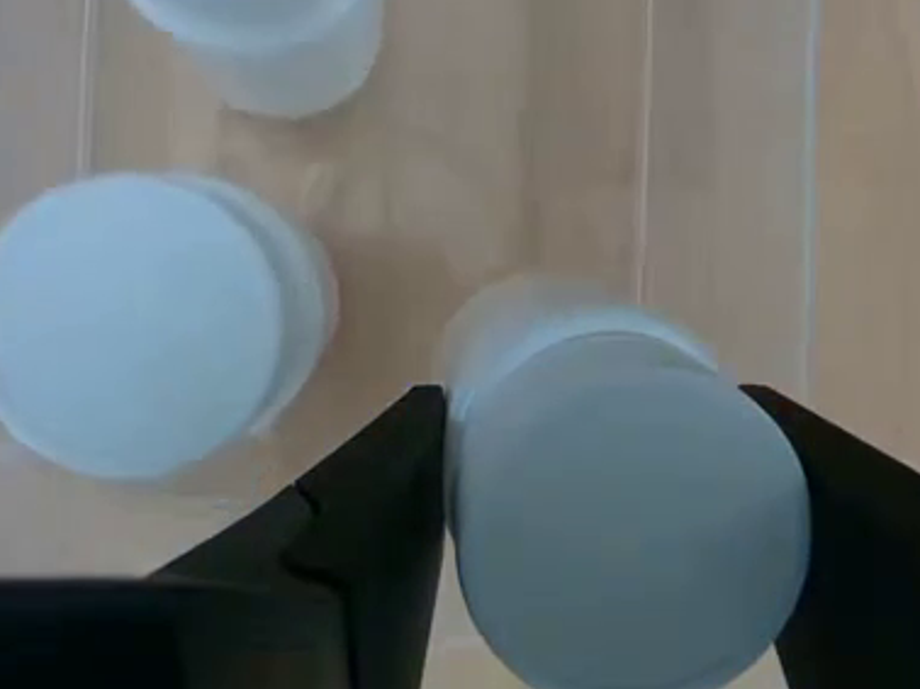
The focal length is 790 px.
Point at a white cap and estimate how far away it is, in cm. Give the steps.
Location: (125, 307)
Edges: (124, 176), (124, 478)
Apparent size = 478 - 176 = 302 px
Real size ≈ 3.3 cm
Distance = focal length * real size / apparent size = 790 * 3.3 / 302 = 8.6 cm
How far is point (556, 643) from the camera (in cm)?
7.4
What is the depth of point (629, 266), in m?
0.178
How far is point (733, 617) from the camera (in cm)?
7.6
